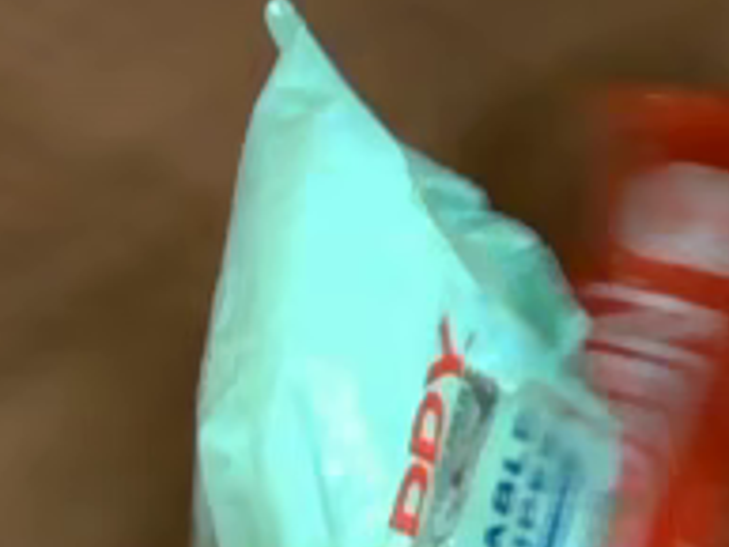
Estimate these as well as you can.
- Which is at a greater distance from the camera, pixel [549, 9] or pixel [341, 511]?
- Pixel [549, 9]
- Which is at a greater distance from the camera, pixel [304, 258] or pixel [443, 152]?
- Pixel [443, 152]
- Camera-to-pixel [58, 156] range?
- ~16.2 cm
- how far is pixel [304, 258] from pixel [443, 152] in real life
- ~9.0 cm
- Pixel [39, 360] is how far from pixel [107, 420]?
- ~1.2 cm
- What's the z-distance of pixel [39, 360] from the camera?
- ~15.5 cm
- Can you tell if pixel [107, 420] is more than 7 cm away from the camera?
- Yes
